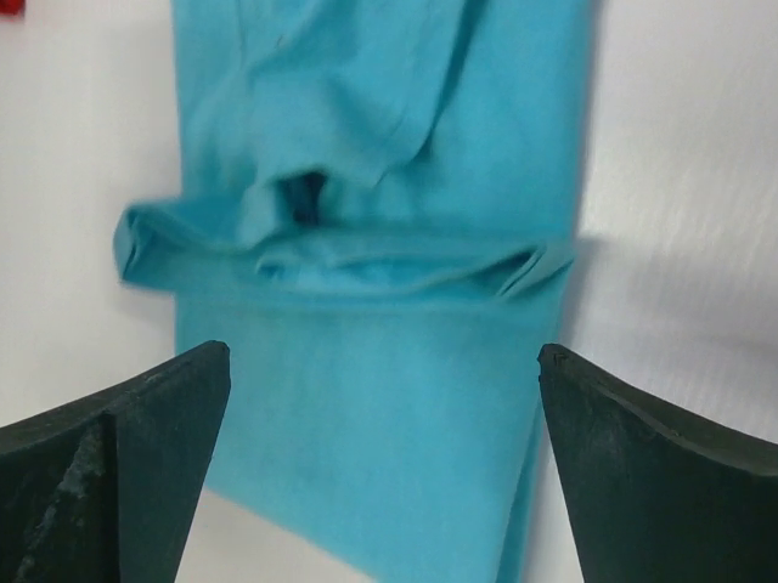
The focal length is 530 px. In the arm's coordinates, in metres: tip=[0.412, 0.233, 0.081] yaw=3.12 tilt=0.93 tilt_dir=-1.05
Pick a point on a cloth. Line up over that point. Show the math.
Cloth: at (355, 248)
Spot straight below the gripper: (480, 323)
Gap right in the picture ≈ -0.040 m
Gap up in the picture ≈ 0.028 m
Picture right, in the arm's axes = (cos(yaw), sin(yaw)) = (cos(3.12), sin(3.12)) = (-1.000, 0.022)
Picture up, in the arm's axes = (-sin(yaw), cos(yaw)) = (-0.022, -1.000)
Move = gap right × picture right + gap up × picture up = -0.040 × (-1.000, 0.022) + 0.028 × (-0.022, -1.000) = (0.039, -0.029) m
Target = tip + move = (0.412, 0.233) + (0.039, -0.029) = (0.451, 0.204) m
Distance to move = √(0.039² + (-0.029)²) = 0.049 m
Lined up to begin with (within 0.02 m)? 0.049 ≥ 0.02, so no
